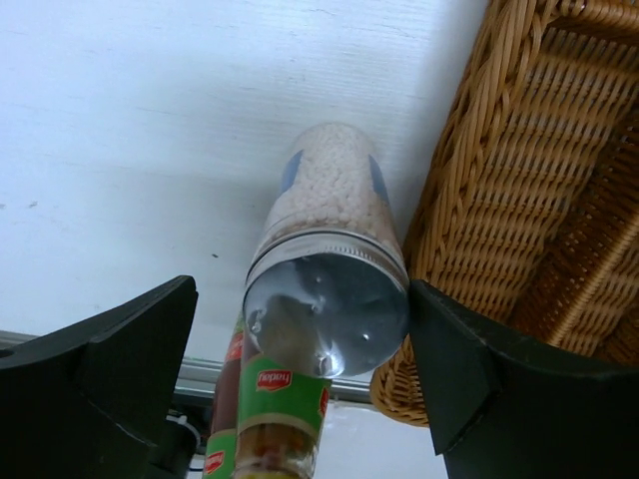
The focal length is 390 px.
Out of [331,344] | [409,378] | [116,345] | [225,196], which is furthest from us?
[409,378]

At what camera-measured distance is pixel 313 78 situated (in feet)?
0.757

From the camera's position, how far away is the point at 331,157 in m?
0.191

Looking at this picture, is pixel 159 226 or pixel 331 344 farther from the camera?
pixel 159 226

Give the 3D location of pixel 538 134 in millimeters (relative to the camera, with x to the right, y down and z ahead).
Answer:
(137, -66, 234)

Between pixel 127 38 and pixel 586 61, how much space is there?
260 mm

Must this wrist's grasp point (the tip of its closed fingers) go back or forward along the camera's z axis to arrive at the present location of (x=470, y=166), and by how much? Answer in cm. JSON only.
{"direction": "forward", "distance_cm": 4.4}

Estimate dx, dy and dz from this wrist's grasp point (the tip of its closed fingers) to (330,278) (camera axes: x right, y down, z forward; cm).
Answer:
(1.1, -0.6, -2.9)

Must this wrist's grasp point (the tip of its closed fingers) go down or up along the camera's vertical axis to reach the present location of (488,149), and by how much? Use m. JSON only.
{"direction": "up", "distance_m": 0.062}

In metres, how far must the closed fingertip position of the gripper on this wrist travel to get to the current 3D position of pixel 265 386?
0.046

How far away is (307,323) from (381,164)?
0.157 m

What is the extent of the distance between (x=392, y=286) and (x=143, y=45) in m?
0.207

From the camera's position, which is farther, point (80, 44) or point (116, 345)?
point (80, 44)

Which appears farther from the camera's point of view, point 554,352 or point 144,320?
point 144,320

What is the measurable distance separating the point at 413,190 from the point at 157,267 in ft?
0.667

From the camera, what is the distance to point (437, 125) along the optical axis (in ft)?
0.790

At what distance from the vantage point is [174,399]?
0.384 meters

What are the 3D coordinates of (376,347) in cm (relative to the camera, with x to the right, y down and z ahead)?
(2.2, 3.5, 13.1)

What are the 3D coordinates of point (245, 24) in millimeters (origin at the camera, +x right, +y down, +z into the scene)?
(-37, -123, 218)

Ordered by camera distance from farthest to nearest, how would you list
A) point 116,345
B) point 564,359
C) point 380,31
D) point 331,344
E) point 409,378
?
point 409,378 → point 380,31 → point 331,344 → point 116,345 → point 564,359

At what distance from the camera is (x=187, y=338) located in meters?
0.143

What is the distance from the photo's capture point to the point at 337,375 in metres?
0.140

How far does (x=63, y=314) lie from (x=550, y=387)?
1.258 ft

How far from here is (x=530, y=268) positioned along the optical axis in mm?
282

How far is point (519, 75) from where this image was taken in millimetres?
170

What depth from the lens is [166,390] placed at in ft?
0.404

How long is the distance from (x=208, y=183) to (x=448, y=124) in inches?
6.28
